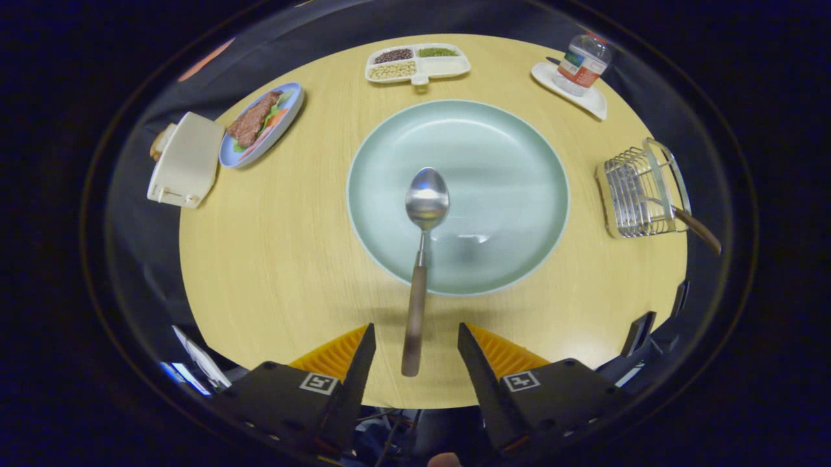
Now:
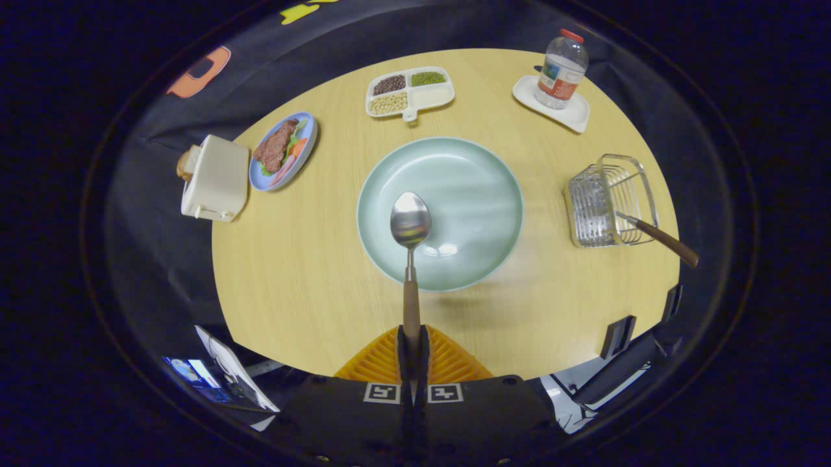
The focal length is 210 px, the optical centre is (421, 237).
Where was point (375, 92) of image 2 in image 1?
[377, 61]
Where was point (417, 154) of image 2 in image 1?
[430, 116]
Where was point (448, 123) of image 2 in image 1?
[463, 92]
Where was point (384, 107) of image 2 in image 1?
[386, 74]
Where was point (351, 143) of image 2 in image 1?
[343, 109]
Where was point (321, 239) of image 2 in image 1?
[295, 224]
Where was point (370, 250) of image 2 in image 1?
[365, 236]
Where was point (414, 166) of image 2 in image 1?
[426, 130]
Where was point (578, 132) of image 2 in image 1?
[600, 119]
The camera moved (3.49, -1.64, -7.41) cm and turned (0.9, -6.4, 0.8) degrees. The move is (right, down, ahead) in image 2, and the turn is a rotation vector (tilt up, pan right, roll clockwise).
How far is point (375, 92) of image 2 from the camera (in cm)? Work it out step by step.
Same point in image 1: (377, 61)
Lens distortion: too large to triangulate
Depth by eye ≈ 30.2 cm
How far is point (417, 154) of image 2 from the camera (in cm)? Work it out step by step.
Same point in image 1: (430, 116)
Lens distortion: too large to triangulate
Depth by eye ≈ 26.3 cm
